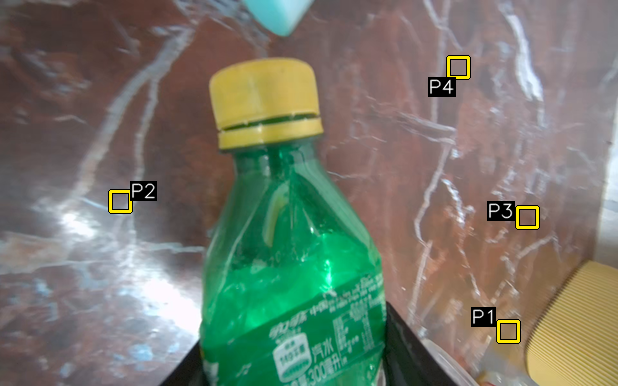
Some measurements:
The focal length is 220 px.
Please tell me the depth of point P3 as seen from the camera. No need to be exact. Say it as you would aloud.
two hundred thirty-eight millimetres
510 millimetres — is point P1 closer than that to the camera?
yes
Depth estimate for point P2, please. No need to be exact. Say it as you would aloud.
eighty-five millimetres
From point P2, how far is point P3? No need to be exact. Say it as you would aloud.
three hundred fifty-two millimetres
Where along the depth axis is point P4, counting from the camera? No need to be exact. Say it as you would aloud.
one hundred forty-two millimetres
